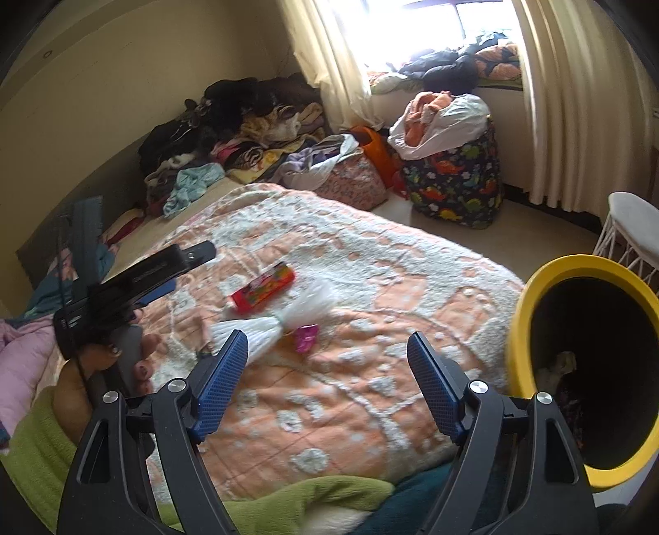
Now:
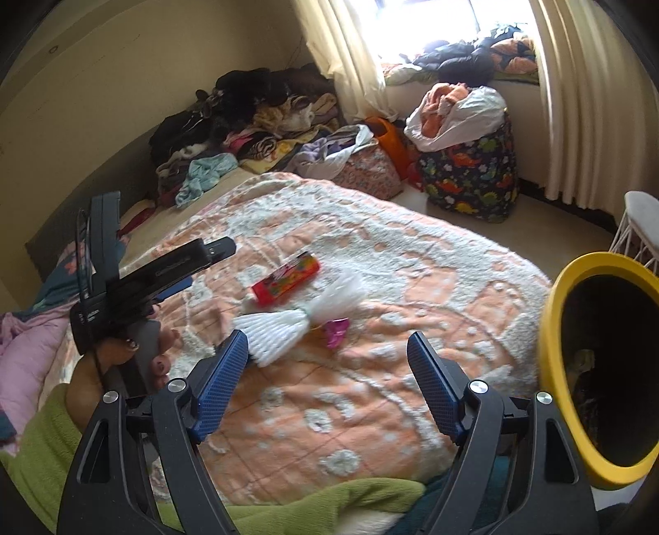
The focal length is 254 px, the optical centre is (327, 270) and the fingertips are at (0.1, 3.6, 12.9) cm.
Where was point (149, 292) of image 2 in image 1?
[129, 297]
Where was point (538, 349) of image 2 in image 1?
[508, 352]
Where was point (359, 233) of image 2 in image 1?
[334, 243]
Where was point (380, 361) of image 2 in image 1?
[348, 365]
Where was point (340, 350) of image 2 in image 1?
[311, 354]
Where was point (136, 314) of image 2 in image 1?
[118, 319]
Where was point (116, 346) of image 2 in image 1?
[98, 352]
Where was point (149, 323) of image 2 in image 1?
[131, 328]
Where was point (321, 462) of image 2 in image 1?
[291, 460]
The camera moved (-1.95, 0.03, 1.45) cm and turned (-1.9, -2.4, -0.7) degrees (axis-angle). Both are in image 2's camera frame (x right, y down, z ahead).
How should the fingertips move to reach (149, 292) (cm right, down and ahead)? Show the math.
Match in image 1: (129, 297)
Lens distortion: too large to triangulate
Depth by eye ≈ 14.1 cm
Right of the camera ≈ -12.2 cm
Down from the camera ≈ 1.5 cm
From the fingertips = (right, down, depth) - fingertips = (-12.2, 1.5, 14.1) - (0.1, 3.6, 12.9) = (-12.3, -2.1, 1.2) cm
Is that point where the fingertips would close? no
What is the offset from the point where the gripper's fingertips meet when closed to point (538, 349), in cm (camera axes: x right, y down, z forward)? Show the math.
Match in image 1: (508, 352)
Lens distortion: too large to triangulate
Depth by eye ≈ 15.7 cm
Right of the camera ≈ 18.6 cm
Down from the camera ≈ 7.0 cm
From the fingertips = (right, down, depth) - fingertips = (18.6, 7.0, 15.7) - (0.1, 3.6, 12.9) = (18.5, 3.4, 2.8) cm
Is that point where the fingertips would close? no
